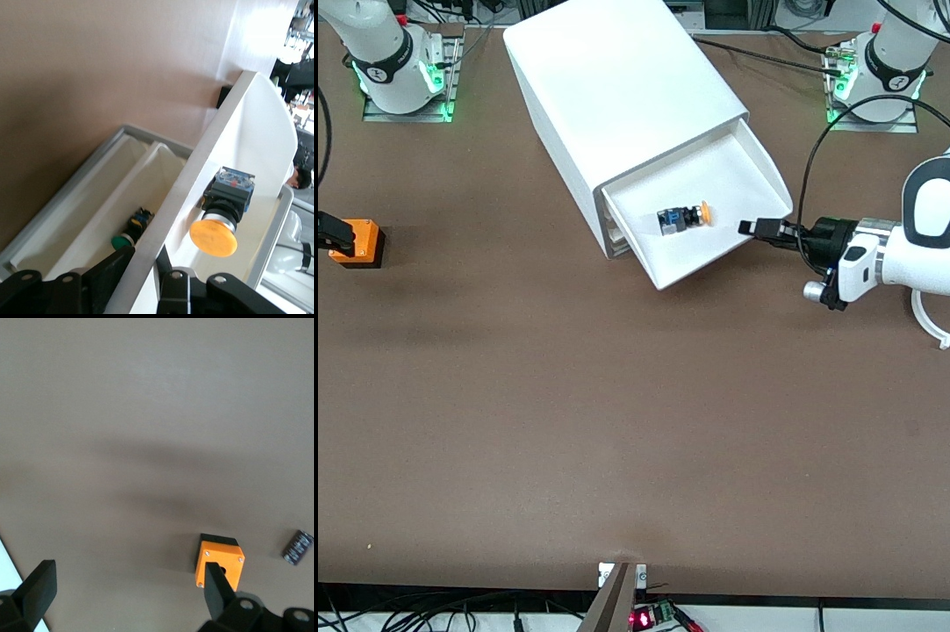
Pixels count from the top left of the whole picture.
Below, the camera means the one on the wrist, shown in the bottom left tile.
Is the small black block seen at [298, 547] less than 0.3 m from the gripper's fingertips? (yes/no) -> No
